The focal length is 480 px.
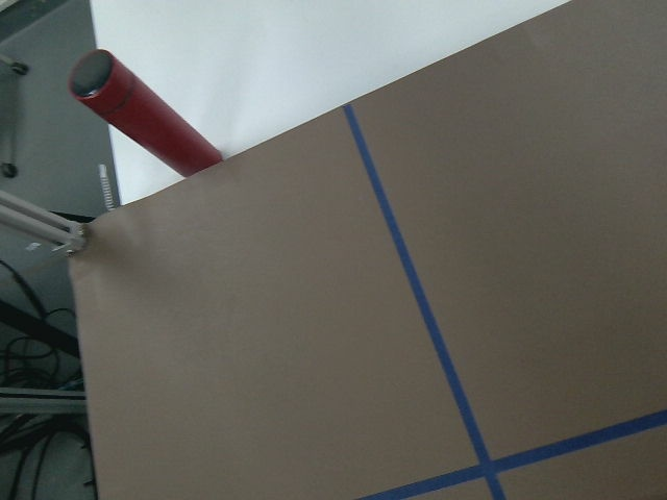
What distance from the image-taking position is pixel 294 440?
0.464 m

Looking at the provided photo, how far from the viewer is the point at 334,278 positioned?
1.636 feet

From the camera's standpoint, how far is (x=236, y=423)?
486 millimetres

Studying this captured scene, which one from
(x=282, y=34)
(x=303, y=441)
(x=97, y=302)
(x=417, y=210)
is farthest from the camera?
(x=282, y=34)

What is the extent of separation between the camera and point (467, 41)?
25.62 inches

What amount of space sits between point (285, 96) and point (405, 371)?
1.488 feet

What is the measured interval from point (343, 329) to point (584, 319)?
21.6 cm

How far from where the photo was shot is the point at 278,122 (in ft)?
2.309

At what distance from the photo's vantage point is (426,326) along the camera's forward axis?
0.456 m

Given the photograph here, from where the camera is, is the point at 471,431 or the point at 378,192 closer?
the point at 471,431

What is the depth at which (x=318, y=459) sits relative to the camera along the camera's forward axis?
451 millimetres

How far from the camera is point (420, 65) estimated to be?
663mm

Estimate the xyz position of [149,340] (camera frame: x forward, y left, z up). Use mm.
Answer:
(545, 207, -98)

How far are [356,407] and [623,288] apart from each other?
0.845ft

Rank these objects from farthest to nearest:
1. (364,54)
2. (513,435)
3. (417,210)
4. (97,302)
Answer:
(364,54)
(97,302)
(417,210)
(513,435)

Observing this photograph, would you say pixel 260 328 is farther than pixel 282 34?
No

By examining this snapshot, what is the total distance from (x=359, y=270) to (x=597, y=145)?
10.08 inches

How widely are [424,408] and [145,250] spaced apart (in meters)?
0.370

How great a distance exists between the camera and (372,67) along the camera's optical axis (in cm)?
68.4

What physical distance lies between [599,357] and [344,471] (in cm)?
24.3

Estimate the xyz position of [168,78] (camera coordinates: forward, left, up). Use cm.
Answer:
(79.5, 27.2, 28.6)

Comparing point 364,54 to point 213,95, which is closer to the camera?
point 364,54

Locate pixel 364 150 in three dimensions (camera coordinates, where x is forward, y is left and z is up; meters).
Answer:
(0.531, -0.033, 0.112)
